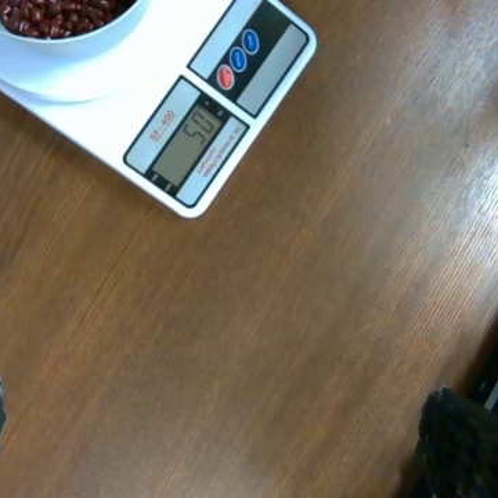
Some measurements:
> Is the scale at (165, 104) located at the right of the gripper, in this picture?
no
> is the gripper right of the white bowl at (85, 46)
yes
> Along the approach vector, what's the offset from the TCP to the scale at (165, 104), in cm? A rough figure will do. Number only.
23
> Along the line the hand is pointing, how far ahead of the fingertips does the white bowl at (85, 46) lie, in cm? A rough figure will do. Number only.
19
